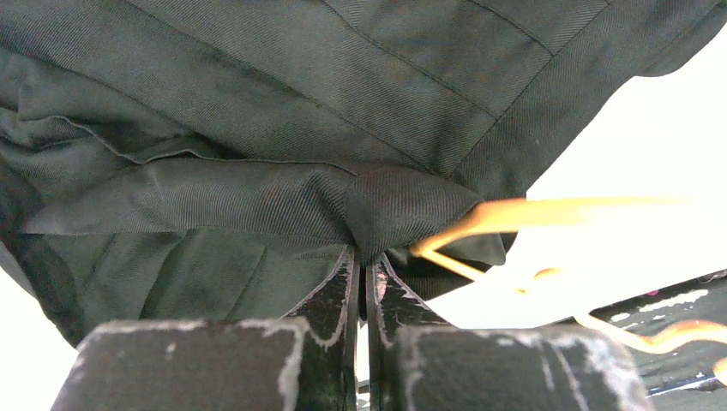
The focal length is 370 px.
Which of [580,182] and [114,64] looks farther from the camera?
[580,182]

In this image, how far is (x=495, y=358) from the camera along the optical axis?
0.105 feet

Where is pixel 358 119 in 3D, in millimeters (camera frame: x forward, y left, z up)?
(195, 6, 46)

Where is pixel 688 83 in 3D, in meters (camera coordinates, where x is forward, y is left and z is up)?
(0.251, -0.218, 0.084)

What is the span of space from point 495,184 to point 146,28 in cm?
20.3

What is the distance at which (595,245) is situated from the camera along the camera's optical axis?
261 millimetres

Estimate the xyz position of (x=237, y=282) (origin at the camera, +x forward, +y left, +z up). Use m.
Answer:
(0.215, 0.077, -0.044)

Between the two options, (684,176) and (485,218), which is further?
(684,176)

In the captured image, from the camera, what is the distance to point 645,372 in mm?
264

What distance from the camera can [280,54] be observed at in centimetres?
18.6

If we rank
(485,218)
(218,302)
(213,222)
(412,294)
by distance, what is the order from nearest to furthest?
1. (412,294)
2. (485,218)
3. (213,222)
4. (218,302)

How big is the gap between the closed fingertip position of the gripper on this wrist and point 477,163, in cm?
9.6

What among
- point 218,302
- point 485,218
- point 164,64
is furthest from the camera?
point 218,302

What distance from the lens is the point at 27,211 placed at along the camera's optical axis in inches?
8.28

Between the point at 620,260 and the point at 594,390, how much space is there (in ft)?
0.927

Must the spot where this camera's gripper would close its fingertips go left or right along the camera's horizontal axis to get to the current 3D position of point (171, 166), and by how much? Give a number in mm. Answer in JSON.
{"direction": "left", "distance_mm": 95}

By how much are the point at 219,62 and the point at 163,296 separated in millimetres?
140

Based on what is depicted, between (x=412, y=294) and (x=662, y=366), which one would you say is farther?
(x=662, y=366)

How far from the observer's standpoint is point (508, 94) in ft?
0.662

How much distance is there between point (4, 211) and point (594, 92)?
33.7 centimetres

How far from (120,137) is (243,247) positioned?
89 millimetres

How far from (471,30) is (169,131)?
17.3 centimetres

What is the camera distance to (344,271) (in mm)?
111

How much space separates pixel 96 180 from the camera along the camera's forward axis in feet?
0.682

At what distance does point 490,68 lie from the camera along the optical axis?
19.8 centimetres

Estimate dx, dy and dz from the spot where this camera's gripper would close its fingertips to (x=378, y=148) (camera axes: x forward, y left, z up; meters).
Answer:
(0.050, -0.007, 0.050)

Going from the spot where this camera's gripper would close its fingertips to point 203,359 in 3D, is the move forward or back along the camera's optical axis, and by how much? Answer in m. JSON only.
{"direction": "back", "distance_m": 0.117}
